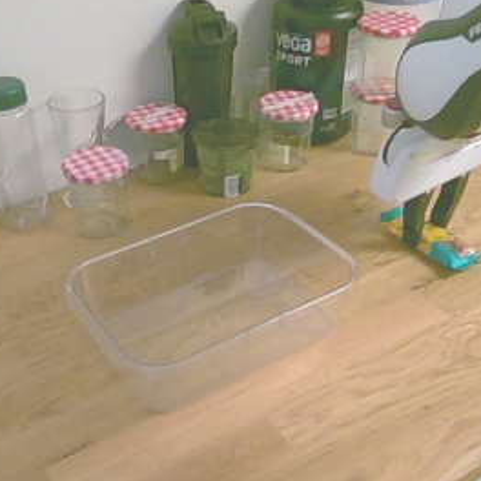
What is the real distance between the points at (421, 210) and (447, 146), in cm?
8.5
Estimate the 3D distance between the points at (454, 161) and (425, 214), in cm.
7.2
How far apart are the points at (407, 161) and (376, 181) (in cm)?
4.2
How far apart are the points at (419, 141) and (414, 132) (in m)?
0.012
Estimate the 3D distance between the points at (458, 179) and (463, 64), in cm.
28.7
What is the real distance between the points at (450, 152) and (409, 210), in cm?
8.8
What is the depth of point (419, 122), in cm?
60.2
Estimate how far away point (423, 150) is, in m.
0.720
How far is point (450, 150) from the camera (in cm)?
75.2
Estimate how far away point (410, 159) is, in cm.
71.8
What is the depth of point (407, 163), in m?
0.719
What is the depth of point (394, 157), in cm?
72.1
